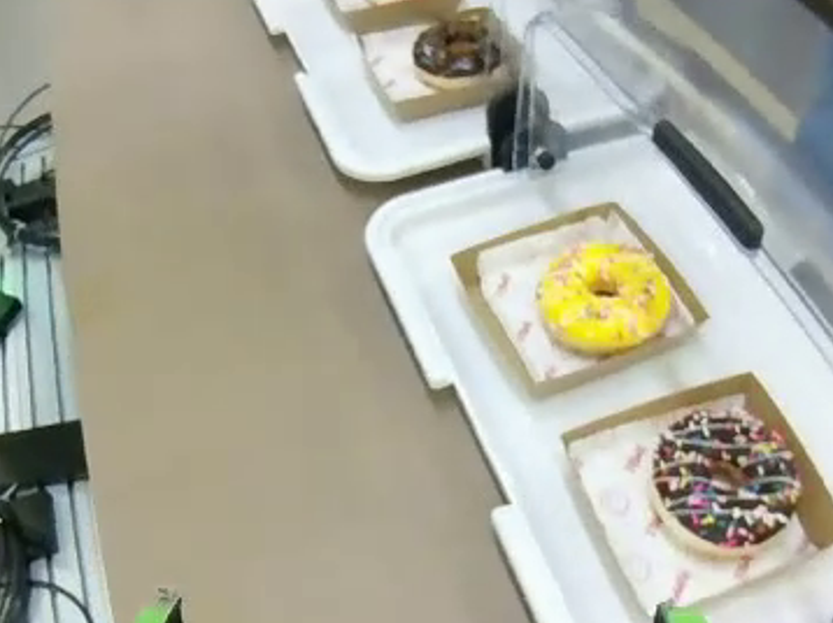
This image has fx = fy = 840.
Teleop here, how wide is the yellow donut at (x=606, y=294) so I can set the jaws?
about 9.4 cm
Which of the sprinkled donut at (x=727, y=480) and the brown card box at (x=466, y=263) is at the front, depth-wise?
the sprinkled donut
Can you tell how far the yellow donut at (x=606, y=294) is from the camera?
about 60.3 cm
